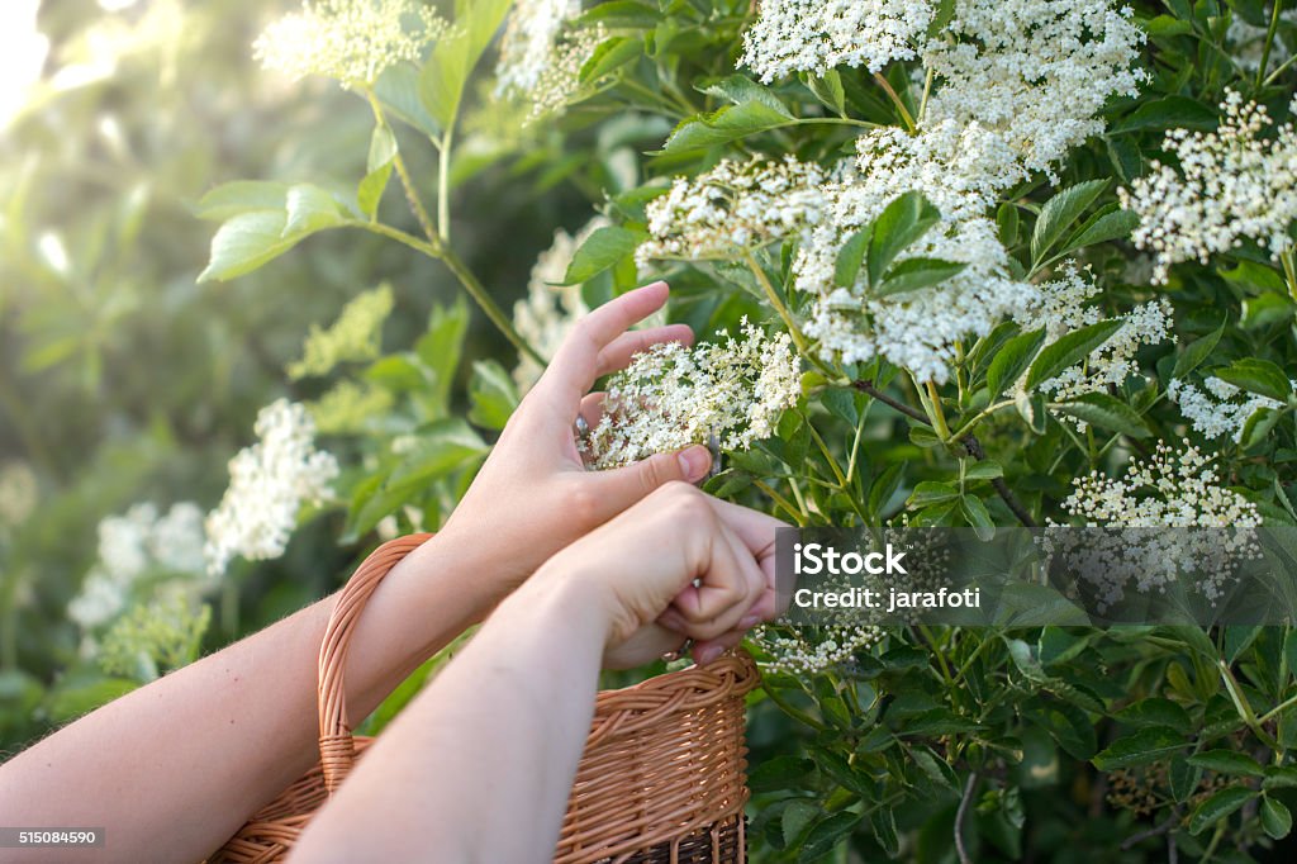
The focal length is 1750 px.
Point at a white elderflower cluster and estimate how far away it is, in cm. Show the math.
Position in the image: (951, 240)
Opposite edges: (888, 360), (942, 126)
Apparent span = sqrt((942 - 888)**2 + (360 - 126)**2) = 240 px
Physical span ~ 11.7 cm
Depth = focal length * physical span / apparent span = 1750 * 11.7 / 240 = 85.3 cm
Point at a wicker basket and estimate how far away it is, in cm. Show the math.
Position in the image: (618, 772)
Opposite edges: (323, 741), (744, 772)
Apparent span = sqrt((744 - 323)**2 + (772 - 741)**2) = 422 px
Physical span ~ 22.6 cm
Depth = focal length * physical span / apparent span = 1750 * 22.6 / 422 = 93.7 cm
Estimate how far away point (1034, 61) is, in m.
0.927
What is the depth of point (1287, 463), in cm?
95.7
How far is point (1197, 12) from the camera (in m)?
0.974
